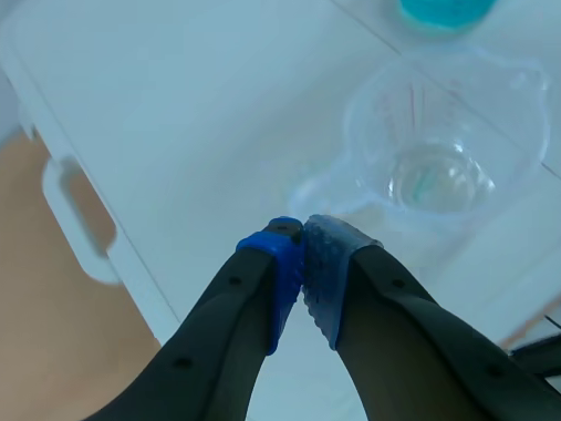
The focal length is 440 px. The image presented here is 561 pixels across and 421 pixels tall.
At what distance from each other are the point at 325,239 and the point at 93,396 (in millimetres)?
537

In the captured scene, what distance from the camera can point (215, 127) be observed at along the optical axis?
0.363 metres

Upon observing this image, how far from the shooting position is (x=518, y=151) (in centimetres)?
30.2

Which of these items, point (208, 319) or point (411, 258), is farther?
point (411, 258)

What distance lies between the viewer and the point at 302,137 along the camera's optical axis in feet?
1.124

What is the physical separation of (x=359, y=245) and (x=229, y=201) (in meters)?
0.237

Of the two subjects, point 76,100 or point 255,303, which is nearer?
point 255,303

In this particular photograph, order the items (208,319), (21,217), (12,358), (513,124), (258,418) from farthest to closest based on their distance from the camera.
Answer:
1. (21,217)
2. (12,358)
3. (513,124)
4. (258,418)
5. (208,319)

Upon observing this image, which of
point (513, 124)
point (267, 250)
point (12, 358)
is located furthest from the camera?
point (12, 358)

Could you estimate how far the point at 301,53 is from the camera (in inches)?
14.58

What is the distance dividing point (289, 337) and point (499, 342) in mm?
130

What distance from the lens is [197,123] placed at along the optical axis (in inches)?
14.52

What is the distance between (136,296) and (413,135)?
9.42 inches

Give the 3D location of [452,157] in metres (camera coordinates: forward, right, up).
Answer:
(0.309, 0.120, 0.037)

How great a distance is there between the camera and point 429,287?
0.284 metres

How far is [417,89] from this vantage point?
0.335 meters

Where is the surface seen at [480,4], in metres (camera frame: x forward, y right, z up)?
(0.332, 0.149, 0.153)

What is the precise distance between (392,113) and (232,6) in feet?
0.623

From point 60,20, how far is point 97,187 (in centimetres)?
21.8

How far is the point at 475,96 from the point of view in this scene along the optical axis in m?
0.322

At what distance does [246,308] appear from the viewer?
8.5 centimetres

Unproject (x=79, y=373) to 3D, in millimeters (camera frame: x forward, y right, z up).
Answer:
(547, -262, -213)

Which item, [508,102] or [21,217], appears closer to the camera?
[508,102]
